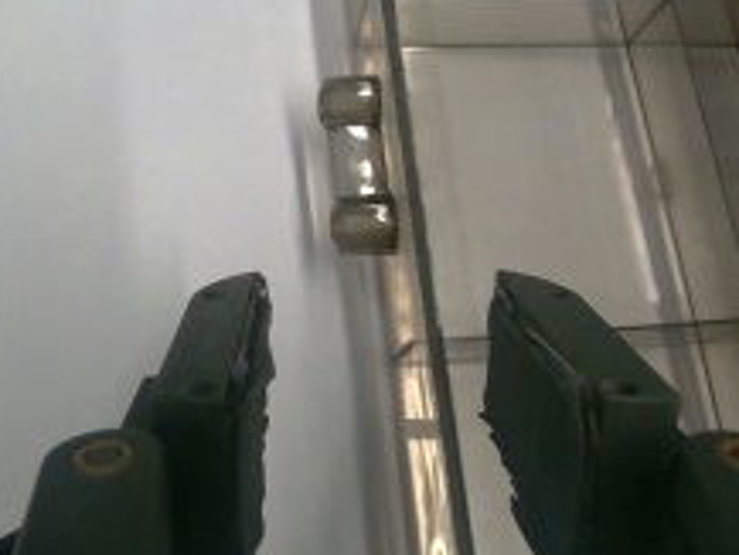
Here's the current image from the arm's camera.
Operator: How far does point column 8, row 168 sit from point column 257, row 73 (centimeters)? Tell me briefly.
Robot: Just about 5.5 cm.
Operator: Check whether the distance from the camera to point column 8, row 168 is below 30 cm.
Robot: yes
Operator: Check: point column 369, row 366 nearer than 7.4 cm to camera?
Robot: no
